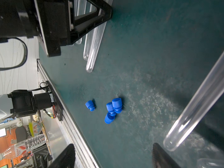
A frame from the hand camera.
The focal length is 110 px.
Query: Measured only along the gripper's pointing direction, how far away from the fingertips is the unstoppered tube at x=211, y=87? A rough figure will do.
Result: 1 in
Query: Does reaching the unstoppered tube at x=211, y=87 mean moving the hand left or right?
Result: Right
